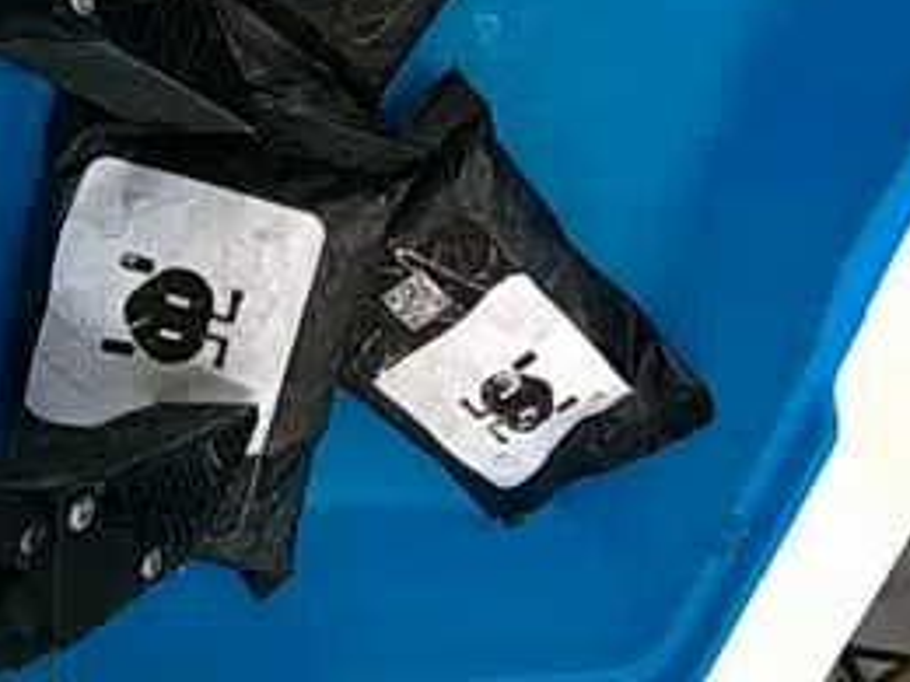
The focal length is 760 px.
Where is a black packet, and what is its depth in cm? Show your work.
Pixel: (512, 361)
Edges: (375, 408), (577, 251)
Size in pixels = √((577 − 375)² + (408 − 251)²) = 256 px
Actual size ≈ 7.3 cm
Distance = focal length × actual size / size in pixels = 760 × 7.3 / 256 = 21.7 cm
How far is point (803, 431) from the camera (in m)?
0.216
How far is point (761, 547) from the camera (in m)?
0.226
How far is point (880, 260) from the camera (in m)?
0.200
